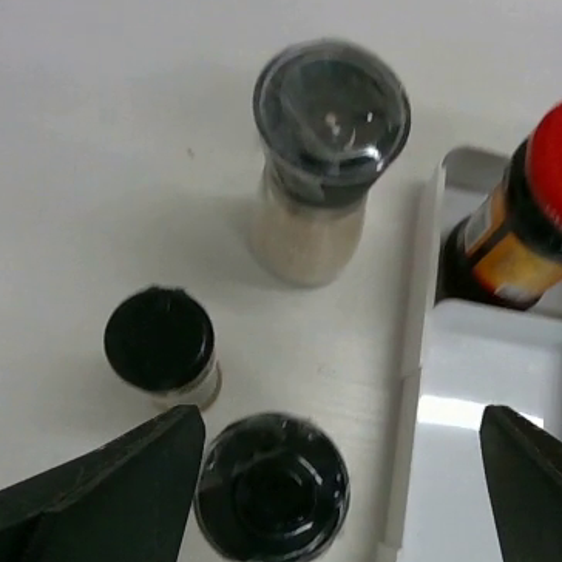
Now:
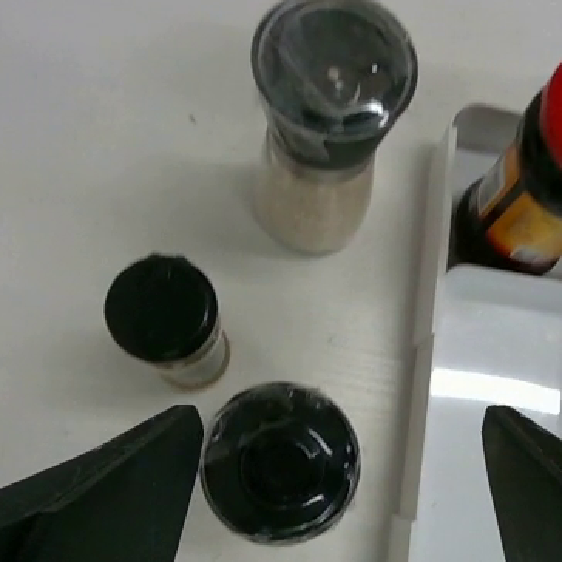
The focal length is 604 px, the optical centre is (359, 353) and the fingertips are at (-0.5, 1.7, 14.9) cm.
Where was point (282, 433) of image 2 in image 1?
[275, 463]
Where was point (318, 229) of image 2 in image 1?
[311, 262]
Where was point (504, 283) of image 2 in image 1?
[489, 317]
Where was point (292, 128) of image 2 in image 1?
[290, 171]
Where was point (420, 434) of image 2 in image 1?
[407, 463]
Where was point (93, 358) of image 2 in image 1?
[87, 384]
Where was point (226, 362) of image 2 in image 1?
[217, 389]
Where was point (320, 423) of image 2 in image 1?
[311, 453]
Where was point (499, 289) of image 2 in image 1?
[484, 323]
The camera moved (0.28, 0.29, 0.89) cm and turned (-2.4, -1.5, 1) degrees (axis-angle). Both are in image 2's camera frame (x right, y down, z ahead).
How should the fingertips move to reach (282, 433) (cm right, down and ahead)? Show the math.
Same point in image 1: (275, 463)
Lens distortion: small
Corrected for the turn = (275, 463) rotated by (2.4, 1.5, -1) degrees = (293, 438)
Shift in x = 293 - 282 = 11 px
Pixels from centre = 293 - 359 = -66 px
Depth = (focal length × move right - pixels from centre × move ahead) / shift = (604 × 0.28 - (-66) × 0.89) / 11 = (169.12 - (-58.74)) / 11 = 227.86 / 11 = 20.7 cm
Right of the camera = (x - centre x) × depth / focal length = (282 - 359) × 20.7 / 604 = -2.6 cm
Down from the camera = (y - centre y) × depth / focal length = (433 - 353) × 20.7 / 604 = 2.7 cm
From the fingertips = (right, down, depth) - fingertips = (-2.6, 2.7, 20.7) - (-0.5, 1.7, 14.9) = (-2.1, 1.0, 5.8) cm
Is that point where the fingertips would close? no
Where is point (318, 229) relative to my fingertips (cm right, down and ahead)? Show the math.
Same point in image 1: (311, 262)
Lens distortion: small
Corrected for the turn = (311, 262) rotated by (2.4, 1.5, -1) degrees = (325, 237)
Shift in y = 237 - 229 = 8 px, too small to triangulate
Depth by eye ≈ 30.9 cm
Right of the camera = (x - centre x) × depth / focal length = (318 - 359) × 30.9 / 604 = -2.1 cm
Down from the camera = (y - centre y) × depth / focal length = (229 - 353) × 30.9 / 604 = -6.3 cm
From the fingertips = (right, down, depth) - fingertips = (-2.1, -6.3, 30.9) - (-0.5, 1.7, 14.9) = (-1.6, -8.0, 16.0) cm
Is that point where the fingertips would close? no
